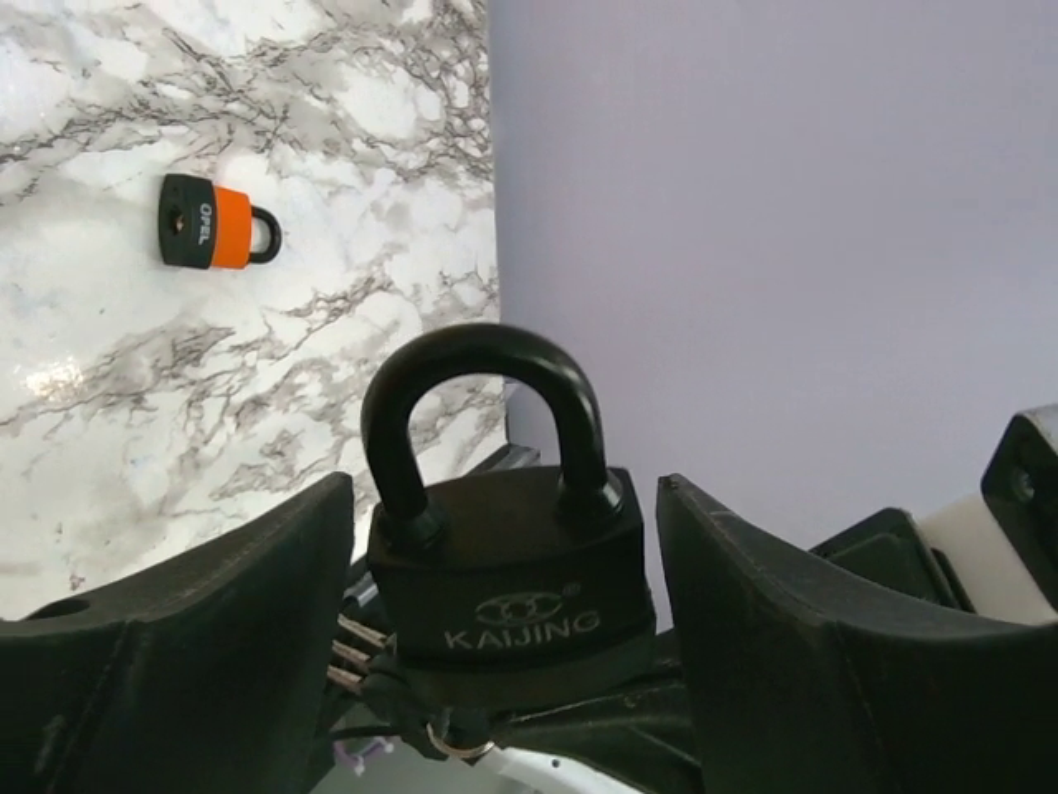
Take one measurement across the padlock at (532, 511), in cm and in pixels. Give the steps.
True size ≈ 5.3 cm
Edge pixels: (371, 532), (635, 499)
Apparent size = √((635 - 371)² + (532 - 499)²) = 266 px
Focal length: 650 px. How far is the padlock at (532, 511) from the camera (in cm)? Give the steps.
Depth = focal length · true size / apparent size = 650 · 5.3 / 266 = 13.0 cm
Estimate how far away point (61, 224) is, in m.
0.293
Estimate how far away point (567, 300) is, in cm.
65.6
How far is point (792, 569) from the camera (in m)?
0.088
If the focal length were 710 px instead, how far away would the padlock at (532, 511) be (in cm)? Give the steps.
Depth = focal length · true size / apparent size = 710 · 5.3 / 266 = 14.1 cm
